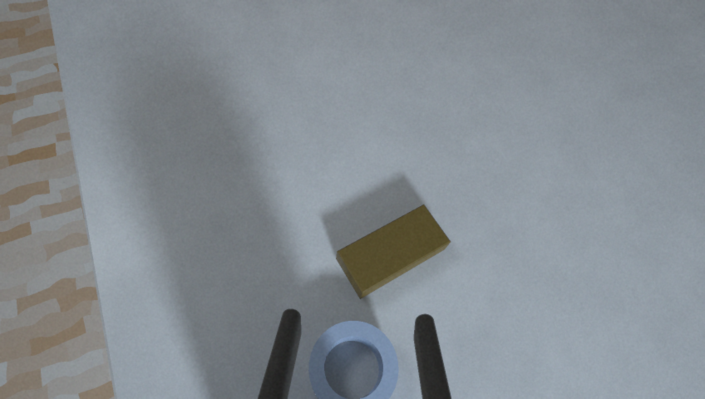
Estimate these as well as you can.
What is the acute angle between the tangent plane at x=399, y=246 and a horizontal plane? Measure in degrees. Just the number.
0

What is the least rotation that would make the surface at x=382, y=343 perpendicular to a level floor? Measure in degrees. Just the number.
90

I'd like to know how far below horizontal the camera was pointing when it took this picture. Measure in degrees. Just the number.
64

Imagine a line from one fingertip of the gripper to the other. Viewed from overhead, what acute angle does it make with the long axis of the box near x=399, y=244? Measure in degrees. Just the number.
33

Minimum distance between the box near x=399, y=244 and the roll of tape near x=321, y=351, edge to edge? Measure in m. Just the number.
0.016

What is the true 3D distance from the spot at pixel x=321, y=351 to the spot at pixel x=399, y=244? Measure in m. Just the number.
0.078

